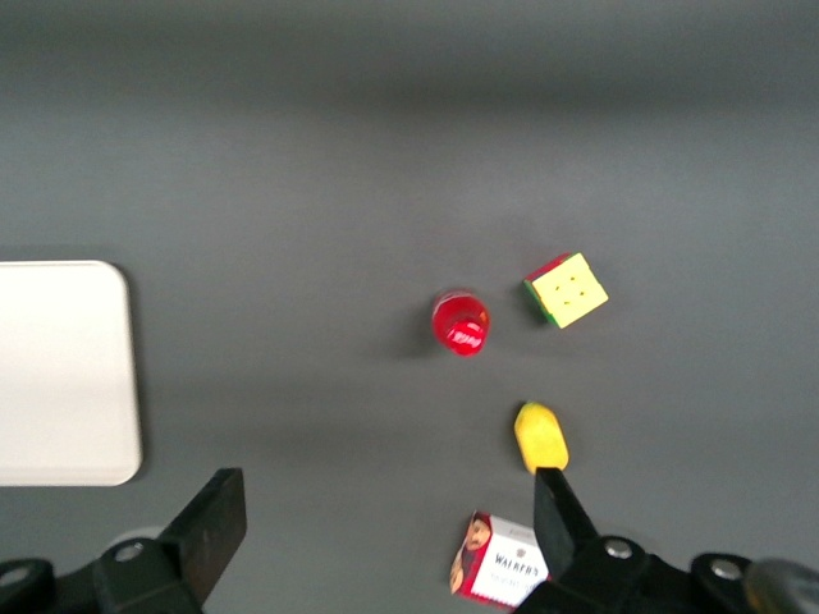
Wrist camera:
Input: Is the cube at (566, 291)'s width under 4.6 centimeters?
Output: No
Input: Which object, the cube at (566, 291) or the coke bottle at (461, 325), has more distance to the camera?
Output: The cube
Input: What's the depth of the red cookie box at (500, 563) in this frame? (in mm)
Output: 547 millimeters
